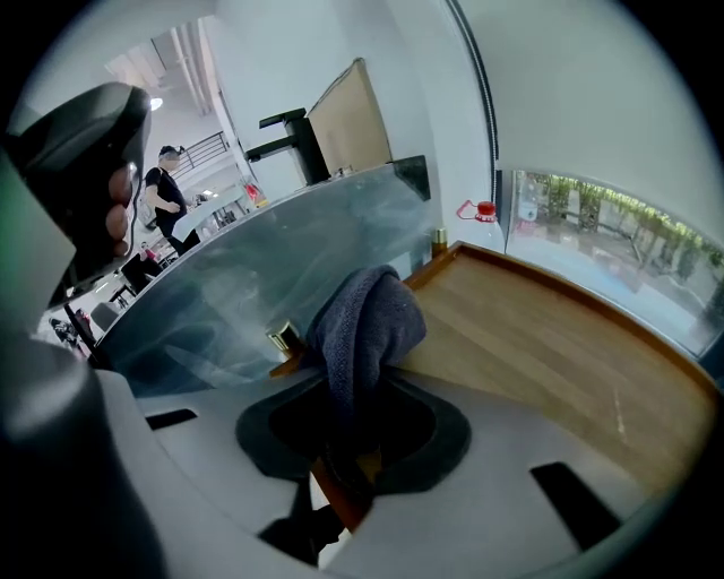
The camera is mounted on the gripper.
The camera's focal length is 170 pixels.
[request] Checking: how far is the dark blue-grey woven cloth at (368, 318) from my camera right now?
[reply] 3.7 in.
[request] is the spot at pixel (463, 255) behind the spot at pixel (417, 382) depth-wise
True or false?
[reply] True.
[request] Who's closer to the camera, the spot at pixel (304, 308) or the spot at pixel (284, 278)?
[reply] The spot at pixel (284, 278).
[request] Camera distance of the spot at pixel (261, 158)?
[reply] 10.7 in.
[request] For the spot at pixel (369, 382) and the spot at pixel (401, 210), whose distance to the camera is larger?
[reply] The spot at pixel (401, 210).
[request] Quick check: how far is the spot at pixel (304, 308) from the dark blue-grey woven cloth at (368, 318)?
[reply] 4.2 in.
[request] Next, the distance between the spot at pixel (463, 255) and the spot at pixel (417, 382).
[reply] 8.5 in.
